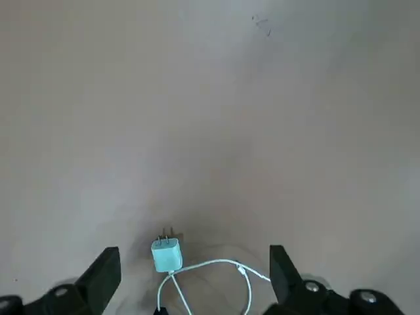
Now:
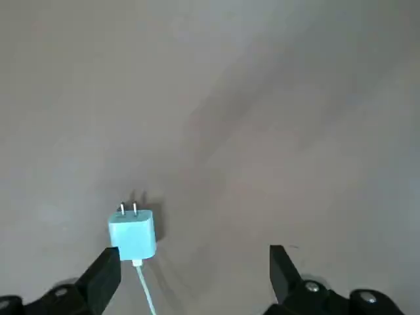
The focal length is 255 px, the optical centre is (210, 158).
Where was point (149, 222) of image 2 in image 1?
[177, 247]
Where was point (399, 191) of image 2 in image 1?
[351, 213]
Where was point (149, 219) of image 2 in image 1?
[177, 245]
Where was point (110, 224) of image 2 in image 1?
[152, 251]
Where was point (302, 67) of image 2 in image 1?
[269, 140]
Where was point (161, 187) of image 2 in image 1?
[182, 223]
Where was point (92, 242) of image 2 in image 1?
[141, 260]
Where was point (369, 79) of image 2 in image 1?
[317, 143]
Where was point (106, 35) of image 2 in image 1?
[139, 135]
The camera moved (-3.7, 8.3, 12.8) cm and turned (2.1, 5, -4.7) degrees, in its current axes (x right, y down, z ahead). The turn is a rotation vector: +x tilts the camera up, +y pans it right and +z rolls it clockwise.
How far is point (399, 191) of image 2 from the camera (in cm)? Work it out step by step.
Match in image 1: (351, 213)
Lens distortion: small
Without the rotation = (351, 213) rotated by (-2.1, -5, 4.7) degrees = (319, 230)
Disparity in x = 319 − 399 = -80 px
Pixels from centre = 319 − 210 = 109 px
Depth = (focal length × move right − pixels from centre × move ahead) ÷ disparity = (255 × (-3.7) − 109 × 12.8) ÷ (-80) = (-943.5 − 1395.2) ÷ (-80) = -2338.7 ÷ (-80) = 29.2 cm
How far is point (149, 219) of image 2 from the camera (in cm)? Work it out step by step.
Match in image 1: (177, 245)
Lens distortion: small
Without the rotation = (177, 245) rotated by (-2.1, -5, 4.7) degrees = (146, 253)
Disparity in y = 253 − 219 = 34 px
Pixels from centre = 253 − 158 = 95 px
Depth = (focal length × move down − pixels from centre × move ahead) ÷ disparity = (255 × 8.3 − 95 × 12.8) ÷ 34 = (2116.5 − 1216) ÷ 34 = 900.5 ÷ 34 = 26.5 cm
